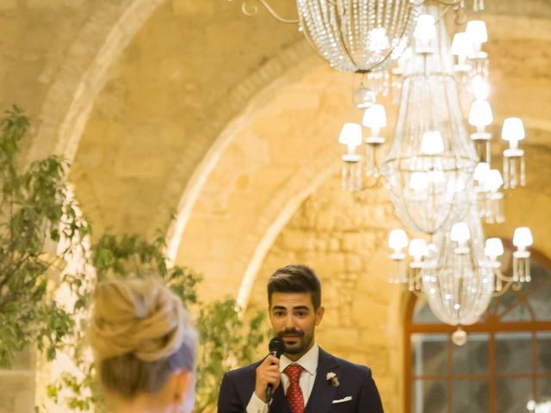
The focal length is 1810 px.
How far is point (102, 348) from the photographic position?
9.34ft

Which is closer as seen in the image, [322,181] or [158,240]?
[158,240]

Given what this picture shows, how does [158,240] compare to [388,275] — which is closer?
[158,240]

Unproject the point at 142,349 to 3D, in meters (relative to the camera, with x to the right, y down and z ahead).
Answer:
(-0.21, 0.22, 2.81)

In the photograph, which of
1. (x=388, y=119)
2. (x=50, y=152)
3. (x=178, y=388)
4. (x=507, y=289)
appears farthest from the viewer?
(x=507, y=289)

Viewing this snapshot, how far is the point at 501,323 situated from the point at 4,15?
12.6 metres

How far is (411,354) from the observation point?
72.9ft

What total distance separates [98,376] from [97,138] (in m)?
11.7

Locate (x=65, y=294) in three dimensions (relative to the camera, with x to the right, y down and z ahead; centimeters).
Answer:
(-170, 71, 1463)

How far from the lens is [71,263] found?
48.6ft

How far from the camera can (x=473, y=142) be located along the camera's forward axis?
13155 millimetres

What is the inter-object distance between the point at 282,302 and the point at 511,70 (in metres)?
13.7

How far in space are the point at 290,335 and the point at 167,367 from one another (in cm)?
205

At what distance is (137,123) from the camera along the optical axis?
14.2m

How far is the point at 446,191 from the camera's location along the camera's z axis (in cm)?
1219

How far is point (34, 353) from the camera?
10077 mm

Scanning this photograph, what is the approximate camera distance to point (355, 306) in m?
21.7

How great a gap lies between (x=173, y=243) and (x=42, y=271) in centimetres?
661

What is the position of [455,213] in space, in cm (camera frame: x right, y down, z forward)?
(124, 5, 1244)

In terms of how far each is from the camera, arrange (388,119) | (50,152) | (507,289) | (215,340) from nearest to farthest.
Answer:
(50,152) < (215,340) < (388,119) < (507,289)

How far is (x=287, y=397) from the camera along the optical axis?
4791 millimetres

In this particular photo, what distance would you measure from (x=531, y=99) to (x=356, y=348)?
170 inches

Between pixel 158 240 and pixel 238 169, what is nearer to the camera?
pixel 158 240
